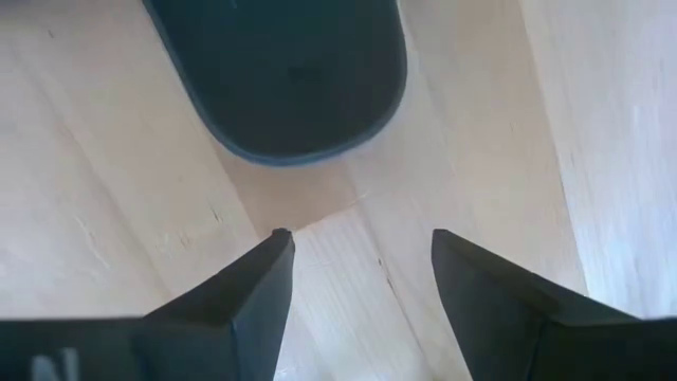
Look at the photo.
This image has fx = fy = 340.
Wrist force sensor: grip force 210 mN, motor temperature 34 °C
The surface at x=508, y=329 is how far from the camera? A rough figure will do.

Around 65 mm.

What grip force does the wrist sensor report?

210 mN

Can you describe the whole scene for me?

The camera looks down at a light wooden surface with visible grain and seams. A dark object with a rounded end comes in from the top edge of the view. Two dark gripper jaws point in from the bottom corners, with nothing held between them.

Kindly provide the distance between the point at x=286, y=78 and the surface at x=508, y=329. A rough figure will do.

Estimated: 114 mm.

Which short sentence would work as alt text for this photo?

A robot gripper reaches toward a dark, rounded object on a pale wooden surface.

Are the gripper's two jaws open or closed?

Open

